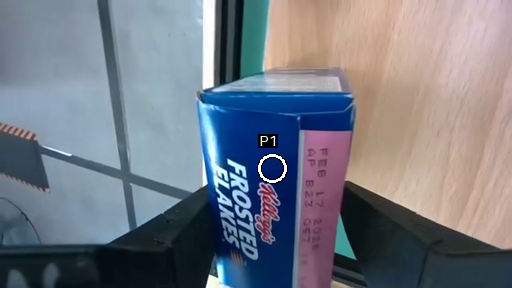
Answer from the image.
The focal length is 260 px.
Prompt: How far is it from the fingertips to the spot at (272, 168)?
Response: 4.4cm

